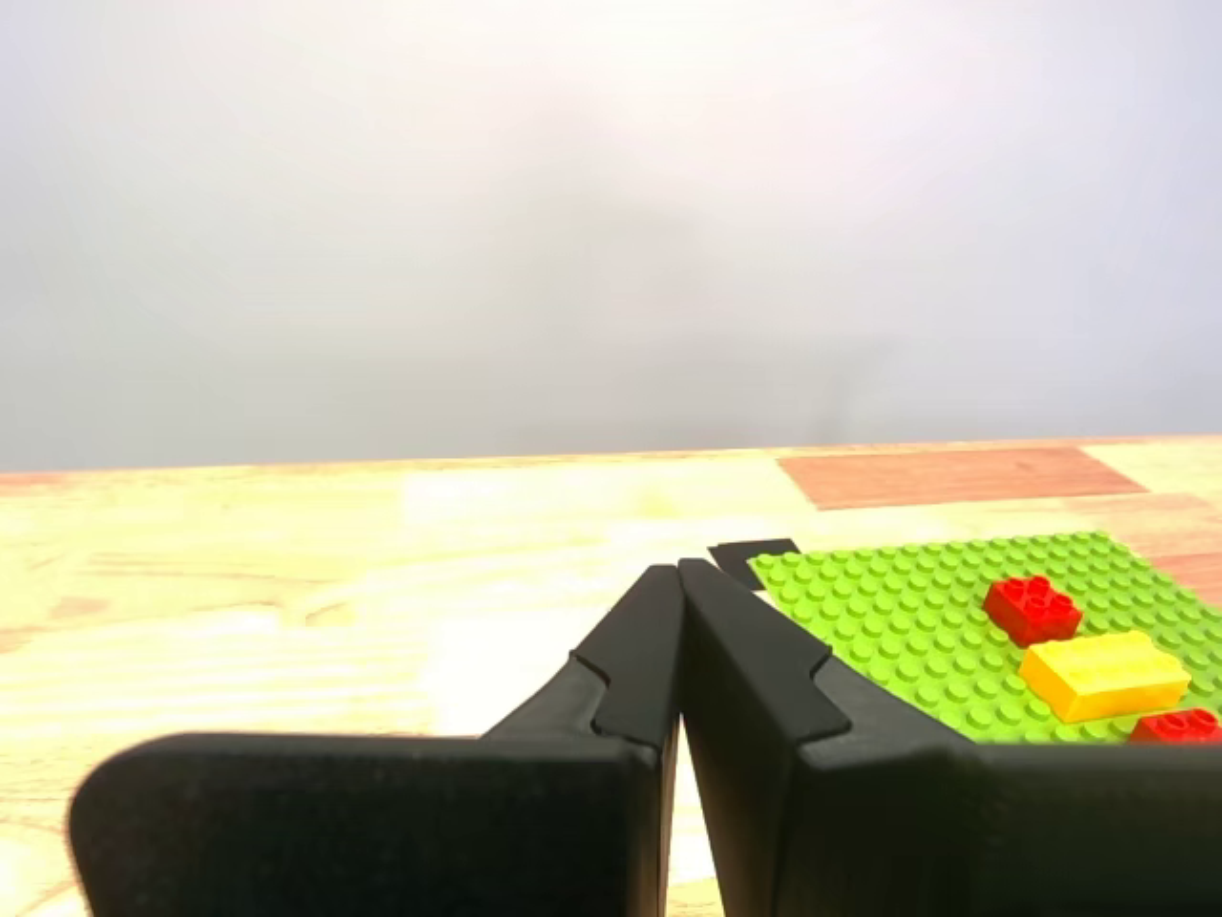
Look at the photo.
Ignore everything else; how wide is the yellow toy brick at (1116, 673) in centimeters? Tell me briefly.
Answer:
Best guess: 3.8 centimetres.
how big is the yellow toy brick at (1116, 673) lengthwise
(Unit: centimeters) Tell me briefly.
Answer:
7.1 centimetres end to end.
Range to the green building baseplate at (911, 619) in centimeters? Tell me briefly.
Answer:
Close to 39.4 centimetres.
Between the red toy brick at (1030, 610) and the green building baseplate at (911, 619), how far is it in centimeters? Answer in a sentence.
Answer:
I get 5.8 centimetres.
